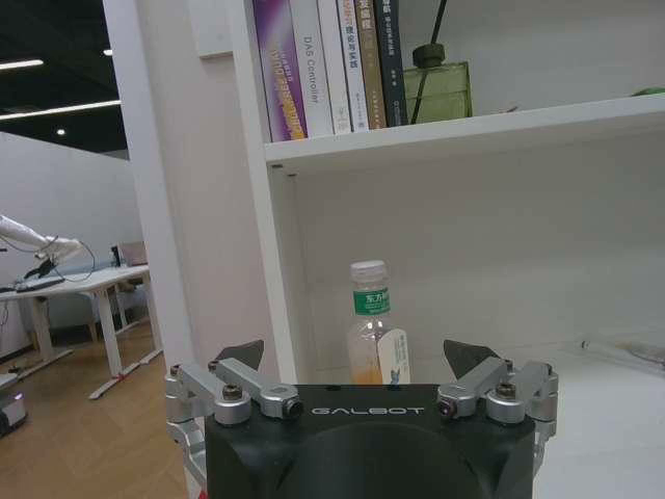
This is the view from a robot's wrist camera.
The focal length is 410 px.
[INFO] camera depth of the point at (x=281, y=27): 467 millimeters
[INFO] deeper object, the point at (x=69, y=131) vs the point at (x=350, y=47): the point at (x=69, y=131)
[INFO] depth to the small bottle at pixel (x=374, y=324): 460 millimeters
